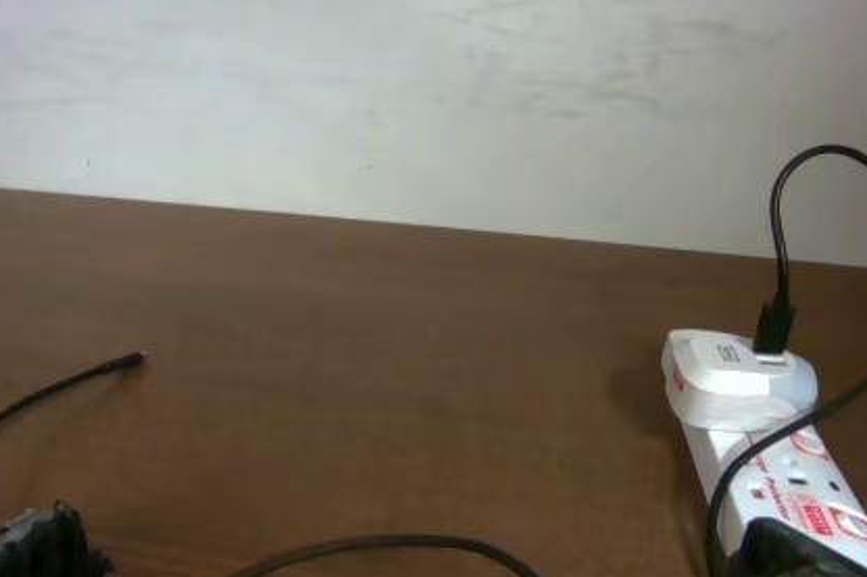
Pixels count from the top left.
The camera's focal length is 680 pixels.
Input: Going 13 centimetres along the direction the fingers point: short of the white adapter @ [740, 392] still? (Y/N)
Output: Y
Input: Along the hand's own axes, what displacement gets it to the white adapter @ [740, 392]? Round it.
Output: right 16 centimetres, down 11 centimetres and forward 22 centimetres
